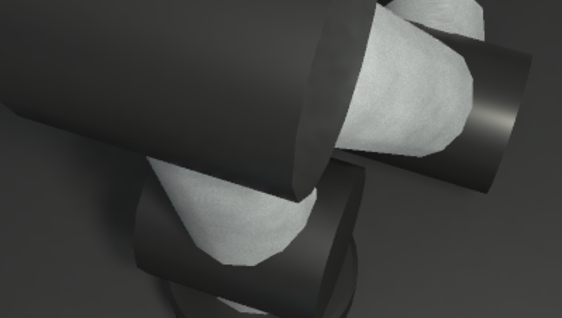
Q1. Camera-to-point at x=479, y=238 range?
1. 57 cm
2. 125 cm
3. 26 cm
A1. 1

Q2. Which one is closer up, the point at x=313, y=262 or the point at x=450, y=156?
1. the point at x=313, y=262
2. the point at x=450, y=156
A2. 1

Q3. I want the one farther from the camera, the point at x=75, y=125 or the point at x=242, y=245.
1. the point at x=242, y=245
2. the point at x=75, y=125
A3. 1

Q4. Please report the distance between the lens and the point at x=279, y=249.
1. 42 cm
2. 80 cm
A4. 1

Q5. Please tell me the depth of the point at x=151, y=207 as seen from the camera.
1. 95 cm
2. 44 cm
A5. 2

